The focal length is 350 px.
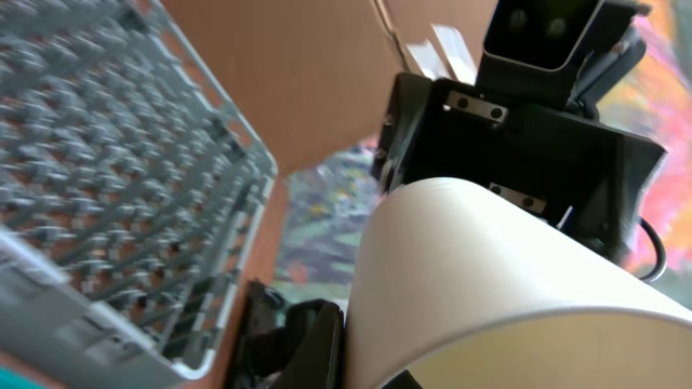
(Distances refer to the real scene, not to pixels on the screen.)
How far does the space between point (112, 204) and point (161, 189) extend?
3.42 inches

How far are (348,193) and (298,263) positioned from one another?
0.322m

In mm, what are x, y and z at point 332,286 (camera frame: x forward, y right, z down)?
(1240, -52, 323)

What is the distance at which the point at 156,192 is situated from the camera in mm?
525

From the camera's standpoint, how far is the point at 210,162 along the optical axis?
2.134 feet

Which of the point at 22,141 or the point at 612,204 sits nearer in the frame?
the point at 612,204

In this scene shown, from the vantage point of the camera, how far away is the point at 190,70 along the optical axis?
2.127ft

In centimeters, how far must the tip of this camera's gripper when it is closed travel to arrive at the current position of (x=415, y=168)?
15.1

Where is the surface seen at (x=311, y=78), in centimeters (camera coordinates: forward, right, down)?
(83.0, -8.3, -27.7)

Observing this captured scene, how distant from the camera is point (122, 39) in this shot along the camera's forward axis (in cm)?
55.7

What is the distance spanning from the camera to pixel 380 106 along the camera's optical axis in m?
0.875

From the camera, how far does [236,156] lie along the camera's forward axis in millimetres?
722

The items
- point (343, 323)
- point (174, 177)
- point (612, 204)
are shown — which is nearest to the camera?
point (343, 323)

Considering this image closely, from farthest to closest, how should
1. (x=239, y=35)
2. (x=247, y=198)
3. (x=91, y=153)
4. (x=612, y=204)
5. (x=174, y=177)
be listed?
1. (x=239, y=35)
2. (x=247, y=198)
3. (x=174, y=177)
4. (x=91, y=153)
5. (x=612, y=204)

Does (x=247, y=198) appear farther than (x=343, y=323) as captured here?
Yes

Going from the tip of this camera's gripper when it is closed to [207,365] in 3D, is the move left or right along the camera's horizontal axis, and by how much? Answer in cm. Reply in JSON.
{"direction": "left", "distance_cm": 14.9}

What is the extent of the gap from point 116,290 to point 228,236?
0.184 meters

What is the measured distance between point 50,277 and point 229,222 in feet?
1.092

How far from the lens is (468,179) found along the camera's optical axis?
21.7 centimetres

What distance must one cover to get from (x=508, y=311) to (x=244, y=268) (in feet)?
2.203

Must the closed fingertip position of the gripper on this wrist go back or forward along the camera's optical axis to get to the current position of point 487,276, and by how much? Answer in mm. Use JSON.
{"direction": "back", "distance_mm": 34}

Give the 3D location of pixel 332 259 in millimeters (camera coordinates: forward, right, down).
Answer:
(1169, -49, 214)

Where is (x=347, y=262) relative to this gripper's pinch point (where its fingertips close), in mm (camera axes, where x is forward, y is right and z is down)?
(1083, 2, 190)

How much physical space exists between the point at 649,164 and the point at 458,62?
0.736 m

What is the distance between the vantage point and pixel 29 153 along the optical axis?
387 mm

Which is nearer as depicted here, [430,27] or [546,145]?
[546,145]

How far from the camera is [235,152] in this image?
0.721 metres
